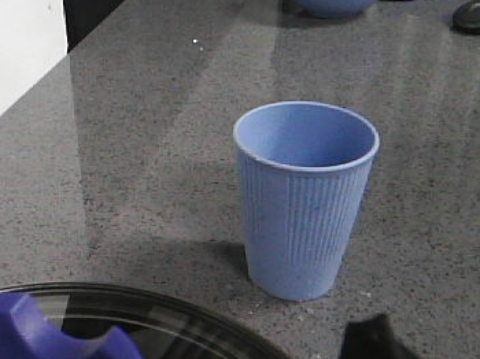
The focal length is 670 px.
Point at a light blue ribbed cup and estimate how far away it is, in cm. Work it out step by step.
Position in the image: (307, 152)
Opposite edges: (259, 285), (317, 104)
Size in the image = √((317 − 259)² + (285 − 104)²) = 190 px
Real size ≈ 12.2 cm
Distance from the camera = focal length × real size ÷ size in the image = 670 × 12.2 ÷ 190 = 43.0 cm
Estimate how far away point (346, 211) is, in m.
0.39
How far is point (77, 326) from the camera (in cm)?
22.6
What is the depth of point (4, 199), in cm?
53.4
